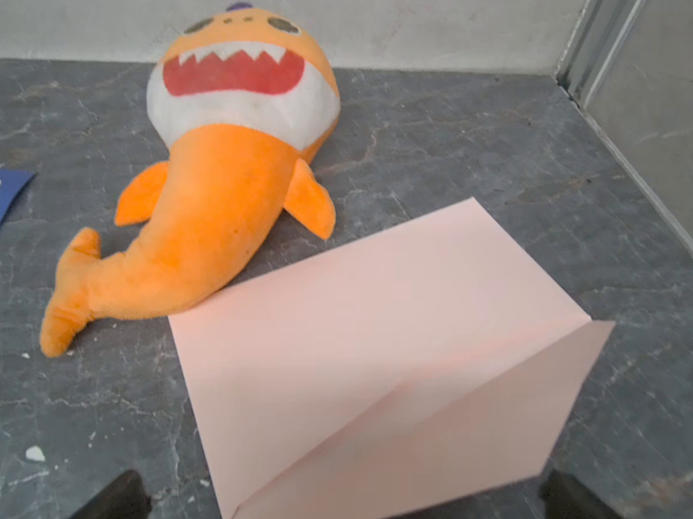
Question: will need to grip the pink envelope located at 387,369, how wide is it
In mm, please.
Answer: Around 142 millimetres, I'd say.

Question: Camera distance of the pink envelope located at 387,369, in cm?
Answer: I'd estimate 21.0 centimetres.

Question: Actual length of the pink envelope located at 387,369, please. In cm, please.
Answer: It measures roughly 22.1 centimetres.

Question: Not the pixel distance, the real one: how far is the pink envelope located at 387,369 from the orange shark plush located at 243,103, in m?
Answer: Roughly 0.149 metres.

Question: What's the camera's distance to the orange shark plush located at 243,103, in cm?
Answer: 21.0 centimetres, roughly.

